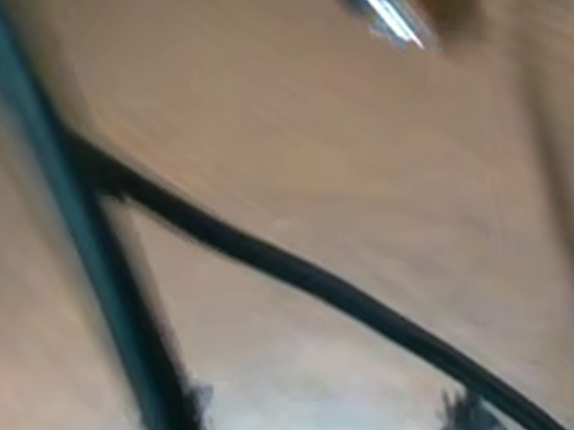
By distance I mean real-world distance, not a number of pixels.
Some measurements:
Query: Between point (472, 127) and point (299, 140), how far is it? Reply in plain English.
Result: Roughly 45 mm in a straight line.
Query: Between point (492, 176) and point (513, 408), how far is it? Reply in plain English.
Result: Roughly 54 mm in a straight line.
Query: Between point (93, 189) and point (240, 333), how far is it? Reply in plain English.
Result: Roughly 63 mm in a straight line.
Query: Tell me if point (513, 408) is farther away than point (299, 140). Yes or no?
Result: No.
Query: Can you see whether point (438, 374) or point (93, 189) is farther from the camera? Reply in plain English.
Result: Point (93, 189) is further.
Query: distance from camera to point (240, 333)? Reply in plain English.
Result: Around 211 mm.
